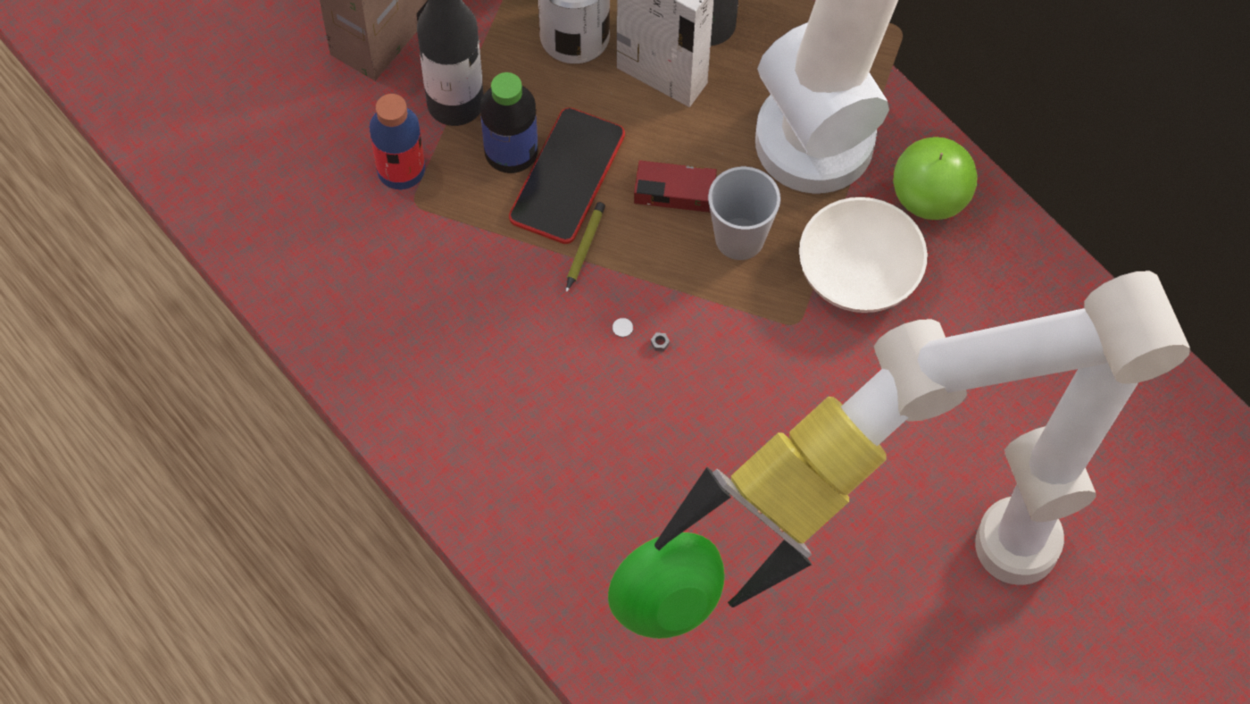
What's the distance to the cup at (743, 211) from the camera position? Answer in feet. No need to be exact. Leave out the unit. 7
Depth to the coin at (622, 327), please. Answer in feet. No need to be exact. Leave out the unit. 7
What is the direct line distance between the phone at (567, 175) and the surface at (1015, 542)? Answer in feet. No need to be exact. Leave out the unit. 2
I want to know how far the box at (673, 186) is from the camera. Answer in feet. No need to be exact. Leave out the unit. 7
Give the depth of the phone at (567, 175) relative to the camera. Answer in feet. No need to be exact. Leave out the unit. 8
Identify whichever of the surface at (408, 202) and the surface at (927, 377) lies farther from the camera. surface at (408, 202)
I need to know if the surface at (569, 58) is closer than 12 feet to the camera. yes
